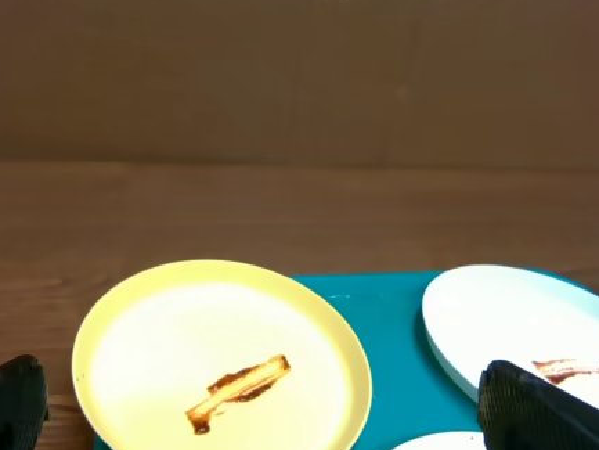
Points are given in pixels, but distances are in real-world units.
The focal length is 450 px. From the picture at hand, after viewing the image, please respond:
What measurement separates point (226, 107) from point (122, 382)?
1.305 ft

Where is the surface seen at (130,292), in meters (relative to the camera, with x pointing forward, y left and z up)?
(0.308, 0.119, -0.048)

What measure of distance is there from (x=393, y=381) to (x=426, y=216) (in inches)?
10.85

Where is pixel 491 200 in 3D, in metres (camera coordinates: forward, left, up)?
(0.620, -0.255, 0.033)

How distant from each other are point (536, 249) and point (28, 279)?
0.511m

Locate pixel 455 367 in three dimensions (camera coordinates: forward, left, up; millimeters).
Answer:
(314, -105, -97)

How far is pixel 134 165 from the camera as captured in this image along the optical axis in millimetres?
573

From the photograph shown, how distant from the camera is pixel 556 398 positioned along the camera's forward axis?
78 millimetres

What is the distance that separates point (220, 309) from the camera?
0.335 m

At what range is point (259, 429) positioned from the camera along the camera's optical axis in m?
0.257

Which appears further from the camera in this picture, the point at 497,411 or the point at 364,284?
the point at 364,284

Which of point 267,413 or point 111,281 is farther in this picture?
point 111,281

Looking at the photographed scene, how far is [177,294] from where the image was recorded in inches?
13.03

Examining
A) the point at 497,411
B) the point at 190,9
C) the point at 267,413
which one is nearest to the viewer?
the point at 497,411

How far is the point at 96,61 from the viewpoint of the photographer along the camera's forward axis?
51.0cm

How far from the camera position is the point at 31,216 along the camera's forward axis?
1.434 ft

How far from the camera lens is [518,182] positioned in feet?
2.254

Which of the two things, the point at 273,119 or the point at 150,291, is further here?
the point at 273,119

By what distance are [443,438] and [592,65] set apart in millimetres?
623

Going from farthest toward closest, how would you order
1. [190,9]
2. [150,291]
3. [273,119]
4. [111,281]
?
[273,119], [190,9], [111,281], [150,291]

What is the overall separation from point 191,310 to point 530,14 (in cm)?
57.2

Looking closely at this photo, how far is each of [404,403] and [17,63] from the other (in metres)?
0.535

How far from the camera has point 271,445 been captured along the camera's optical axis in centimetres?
25.0
